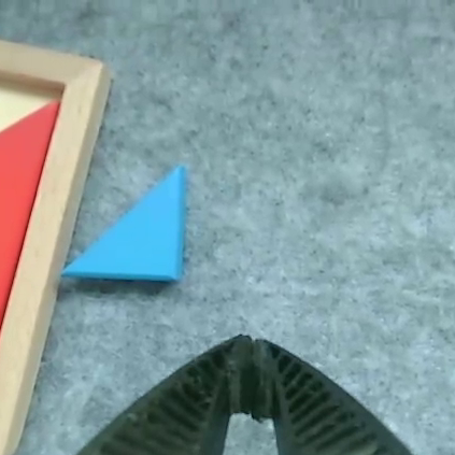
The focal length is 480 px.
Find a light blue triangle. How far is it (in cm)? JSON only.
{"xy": [141, 247], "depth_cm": 14.2}
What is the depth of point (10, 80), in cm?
15.1
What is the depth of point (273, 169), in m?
0.15
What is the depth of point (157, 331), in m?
0.15
